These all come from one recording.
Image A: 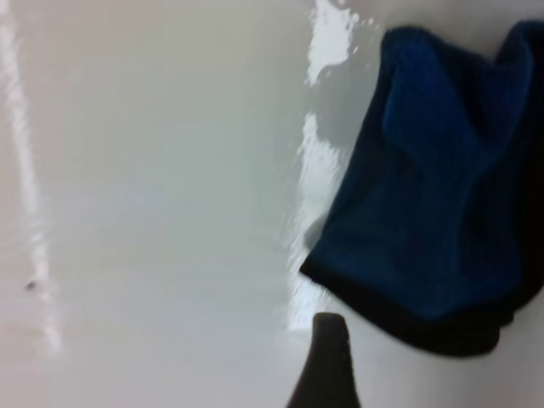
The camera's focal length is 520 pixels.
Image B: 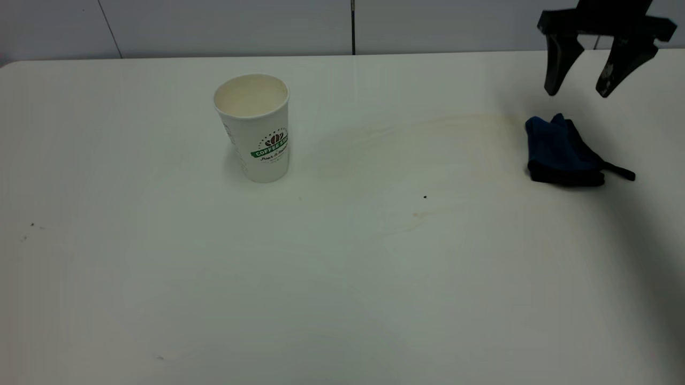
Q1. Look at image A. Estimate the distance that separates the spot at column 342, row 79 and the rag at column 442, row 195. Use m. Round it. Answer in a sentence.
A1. It's about 0.06 m.

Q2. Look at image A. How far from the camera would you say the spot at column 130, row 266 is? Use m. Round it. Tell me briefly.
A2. Looks like 0.25 m.

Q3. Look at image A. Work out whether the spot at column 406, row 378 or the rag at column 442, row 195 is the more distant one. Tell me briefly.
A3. Looks like the spot at column 406, row 378.

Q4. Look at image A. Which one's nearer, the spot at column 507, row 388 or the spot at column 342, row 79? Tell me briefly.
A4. The spot at column 342, row 79, it seems.

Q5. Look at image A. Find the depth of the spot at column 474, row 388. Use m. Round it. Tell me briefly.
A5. Approximately 0.26 m.

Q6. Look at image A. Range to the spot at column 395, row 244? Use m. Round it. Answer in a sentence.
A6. The spot at column 395, row 244 sits about 0.21 m away.

